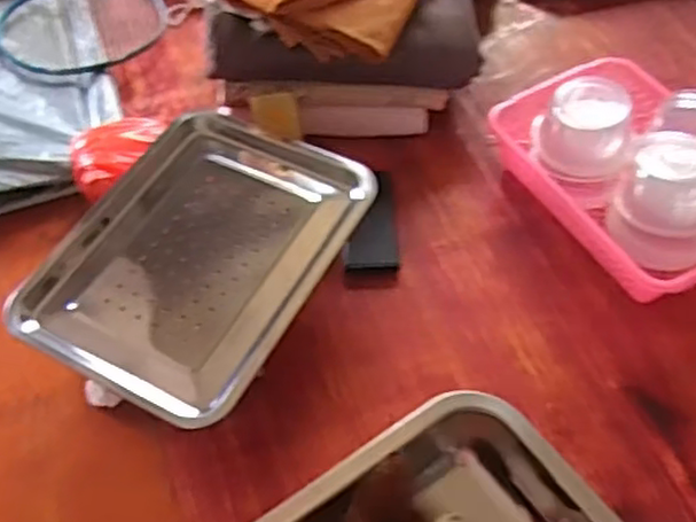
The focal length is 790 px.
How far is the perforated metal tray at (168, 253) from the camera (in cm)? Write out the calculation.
Edges: (311, 143), (134, 405)
Real size ≈ 33.2 cm
Apparent size = √((311 − 134)² + (405 − 143)²) = 316 px
Depth = focal length × real size / apparent size = 790 × 33.2 / 316 = 83.0 cm
